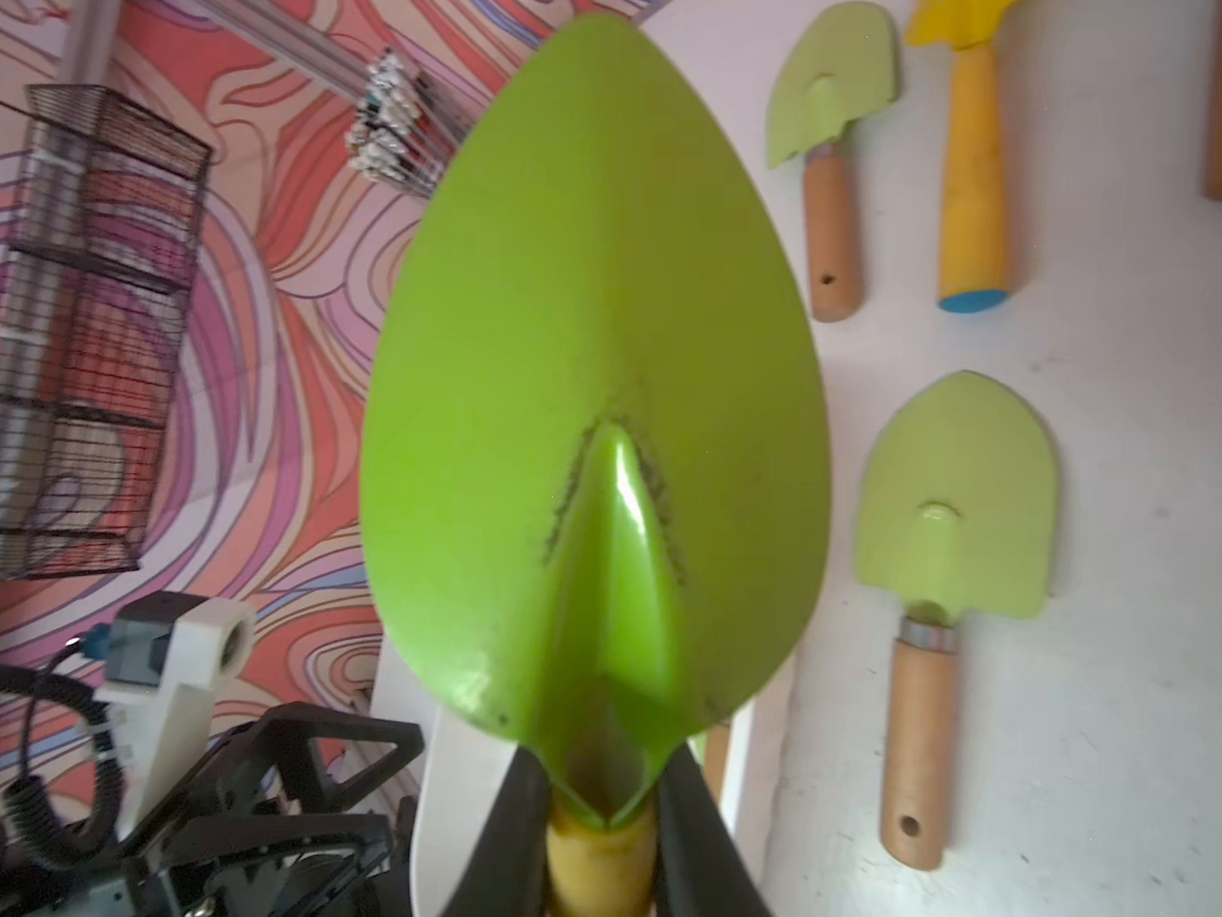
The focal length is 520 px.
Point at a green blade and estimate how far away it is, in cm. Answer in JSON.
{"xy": [596, 491], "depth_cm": 6.5}
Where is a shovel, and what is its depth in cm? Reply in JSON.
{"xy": [959, 481], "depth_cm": 22.1}
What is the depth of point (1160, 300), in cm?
19.1
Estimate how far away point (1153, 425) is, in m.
0.187
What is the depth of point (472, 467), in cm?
7.1
